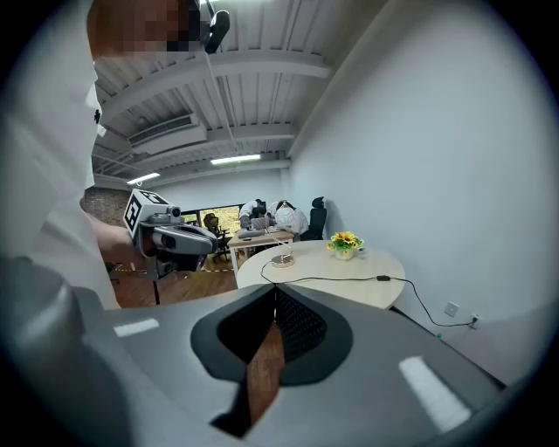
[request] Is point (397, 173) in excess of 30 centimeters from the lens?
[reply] yes
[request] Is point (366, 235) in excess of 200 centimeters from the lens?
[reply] no
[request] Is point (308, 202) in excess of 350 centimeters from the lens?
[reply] no
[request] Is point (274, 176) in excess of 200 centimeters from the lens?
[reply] yes
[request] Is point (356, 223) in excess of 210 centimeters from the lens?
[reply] no
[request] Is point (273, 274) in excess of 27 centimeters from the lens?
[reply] yes
